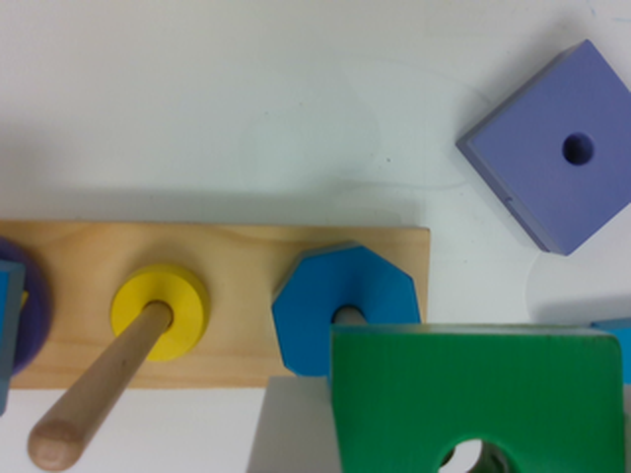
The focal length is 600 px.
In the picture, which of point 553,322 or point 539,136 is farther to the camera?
point 553,322

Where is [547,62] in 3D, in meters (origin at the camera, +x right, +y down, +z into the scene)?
(0.126, -0.095, 0.333)

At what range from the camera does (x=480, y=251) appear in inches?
13.38

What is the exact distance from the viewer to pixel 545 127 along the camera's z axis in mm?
309

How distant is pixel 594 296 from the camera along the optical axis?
13.66 inches

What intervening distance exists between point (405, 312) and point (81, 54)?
210mm

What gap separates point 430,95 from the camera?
1.082ft

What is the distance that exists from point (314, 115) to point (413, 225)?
0.081 meters

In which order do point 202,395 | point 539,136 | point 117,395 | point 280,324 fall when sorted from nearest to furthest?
point 117,395
point 280,324
point 539,136
point 202,395

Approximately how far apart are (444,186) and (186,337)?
0.525 feet

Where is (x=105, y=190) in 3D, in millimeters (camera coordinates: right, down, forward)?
(-111, -24, 321)

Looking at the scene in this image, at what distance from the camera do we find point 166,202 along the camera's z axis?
0.324 metres

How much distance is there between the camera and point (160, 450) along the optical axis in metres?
0.333

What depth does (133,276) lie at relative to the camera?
0.956 feet

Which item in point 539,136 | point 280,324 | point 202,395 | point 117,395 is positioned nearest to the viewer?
point 117,395

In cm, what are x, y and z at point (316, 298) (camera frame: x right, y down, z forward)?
(0.0, 3.0, 28.8)

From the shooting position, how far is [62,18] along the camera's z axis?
312 millimetres

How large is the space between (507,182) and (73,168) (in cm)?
22.5

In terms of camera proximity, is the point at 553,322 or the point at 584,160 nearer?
the point at 584,160

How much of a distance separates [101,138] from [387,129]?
0.152 meters

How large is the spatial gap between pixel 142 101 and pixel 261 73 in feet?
0.209

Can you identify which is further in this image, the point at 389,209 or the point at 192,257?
the point at 389,209

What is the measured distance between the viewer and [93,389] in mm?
174
